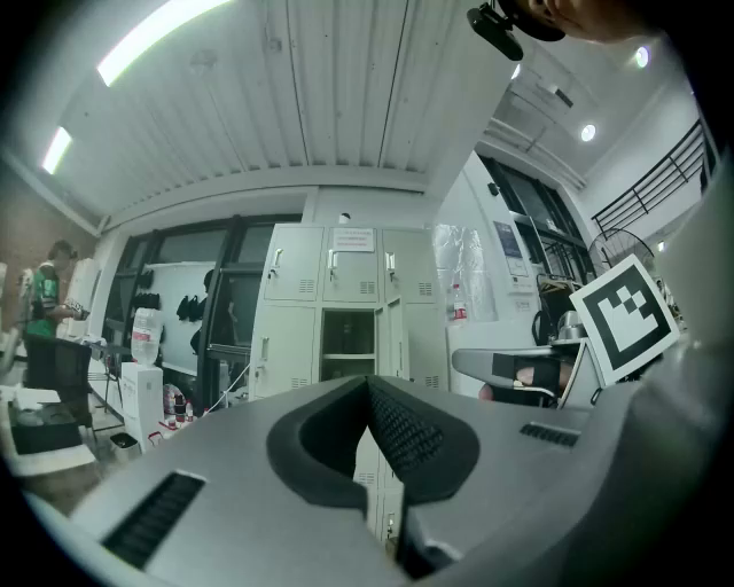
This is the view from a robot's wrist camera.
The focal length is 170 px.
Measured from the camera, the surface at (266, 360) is 71.6 cm away.
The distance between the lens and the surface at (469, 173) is 204.7 cm.
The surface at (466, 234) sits 117.1 cm from the camera.
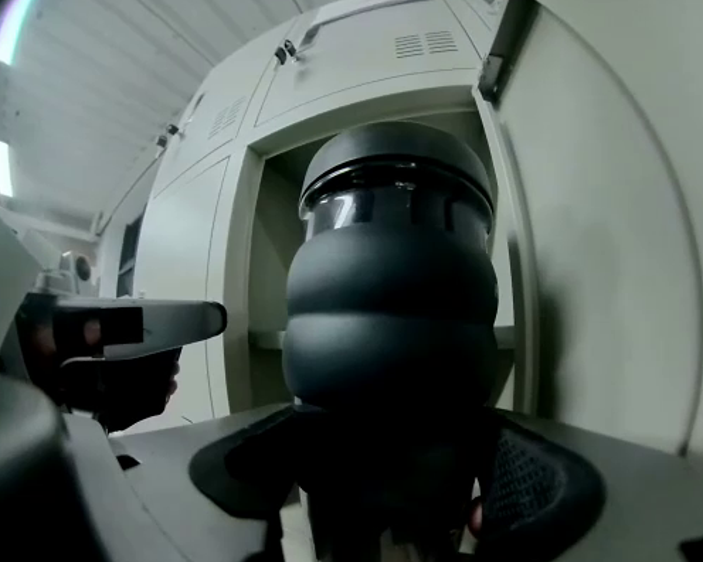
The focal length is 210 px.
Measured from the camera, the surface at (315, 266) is 8.1 cm away.
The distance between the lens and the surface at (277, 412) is 8.5 cm.
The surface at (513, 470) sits 4.7 cm from the camera.
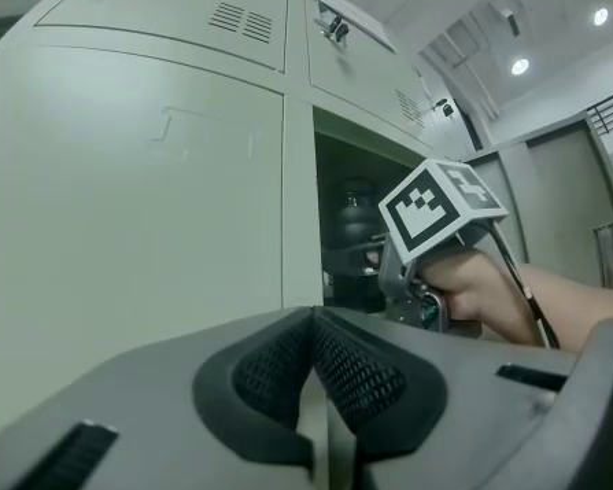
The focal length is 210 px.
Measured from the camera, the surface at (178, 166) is 10.8 cm away.
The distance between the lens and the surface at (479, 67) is 240.1 cm.
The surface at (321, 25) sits 21.0 cm from the camera.
